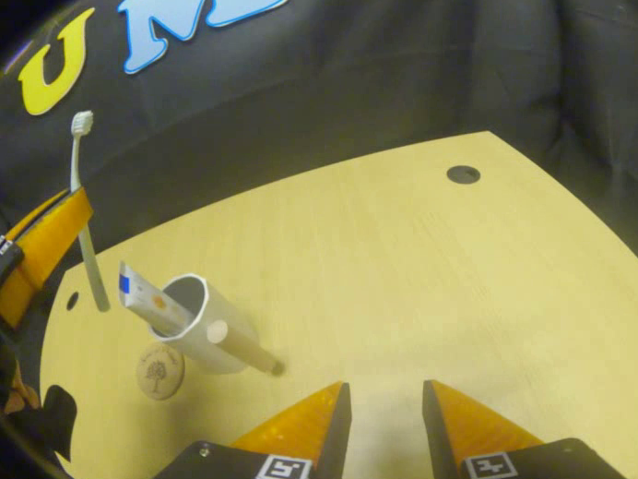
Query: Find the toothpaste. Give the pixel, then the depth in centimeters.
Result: [148, 297], 18 centimeters
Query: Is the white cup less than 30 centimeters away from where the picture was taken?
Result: yes
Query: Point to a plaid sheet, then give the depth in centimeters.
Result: not in the image
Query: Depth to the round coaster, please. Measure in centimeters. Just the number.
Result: 29
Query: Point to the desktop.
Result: [439, 286]
